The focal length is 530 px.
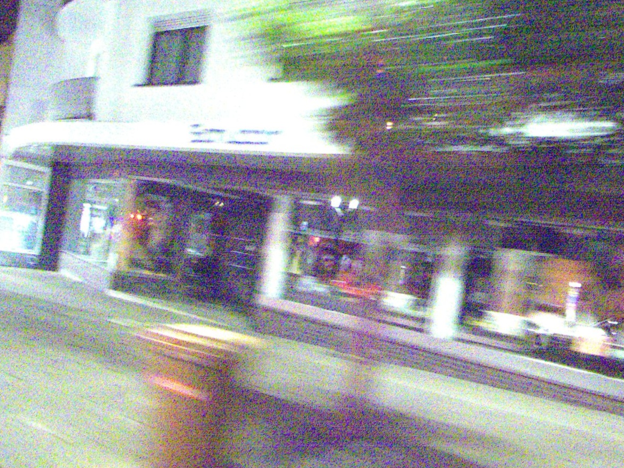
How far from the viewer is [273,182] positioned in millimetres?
9845

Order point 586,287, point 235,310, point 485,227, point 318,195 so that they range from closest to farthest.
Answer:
point 485,227 < point 586,287 < point 318,195 < point 235,310

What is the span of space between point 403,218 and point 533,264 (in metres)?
5.90

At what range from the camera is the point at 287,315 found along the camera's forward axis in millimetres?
9285

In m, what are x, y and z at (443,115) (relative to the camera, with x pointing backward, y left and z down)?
(-1.82, -0.46, -0.40)

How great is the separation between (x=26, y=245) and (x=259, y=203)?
27.1 feet

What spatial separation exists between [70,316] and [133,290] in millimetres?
3784

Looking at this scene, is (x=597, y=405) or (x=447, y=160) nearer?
(x=447, y=160)

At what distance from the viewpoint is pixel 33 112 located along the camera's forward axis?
1686 cm

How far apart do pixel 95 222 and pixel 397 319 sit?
1121 centimetres

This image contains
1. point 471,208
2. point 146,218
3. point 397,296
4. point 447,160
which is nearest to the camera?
point 447,160

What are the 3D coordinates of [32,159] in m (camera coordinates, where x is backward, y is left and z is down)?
(-16.96, 8.26, -2.10)

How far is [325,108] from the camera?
270cm

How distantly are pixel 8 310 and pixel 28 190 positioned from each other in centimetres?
943

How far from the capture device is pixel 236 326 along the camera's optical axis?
1008 cm

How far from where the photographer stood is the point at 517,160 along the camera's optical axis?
1680 millimetres

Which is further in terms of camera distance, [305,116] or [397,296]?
[397,296]

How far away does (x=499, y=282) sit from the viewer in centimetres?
780

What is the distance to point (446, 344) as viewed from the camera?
292 inches

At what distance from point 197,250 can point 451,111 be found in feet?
70.6

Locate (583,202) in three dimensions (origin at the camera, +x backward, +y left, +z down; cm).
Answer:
(-195, -105, -12)

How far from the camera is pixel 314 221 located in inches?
486

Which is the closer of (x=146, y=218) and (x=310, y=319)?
(x=310, y=319)
